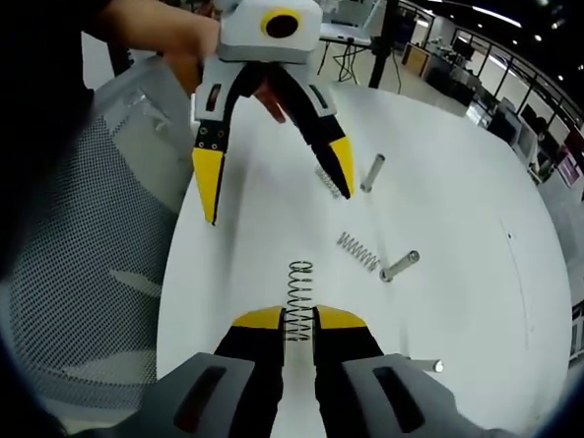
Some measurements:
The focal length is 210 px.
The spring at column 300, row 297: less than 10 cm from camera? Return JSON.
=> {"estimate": false}
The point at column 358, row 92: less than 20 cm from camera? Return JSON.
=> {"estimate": false}
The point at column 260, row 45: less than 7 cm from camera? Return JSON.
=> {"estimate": false}
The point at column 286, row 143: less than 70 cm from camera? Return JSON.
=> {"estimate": true}
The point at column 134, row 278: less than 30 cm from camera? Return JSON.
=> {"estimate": true}
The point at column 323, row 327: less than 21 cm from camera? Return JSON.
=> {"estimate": true}
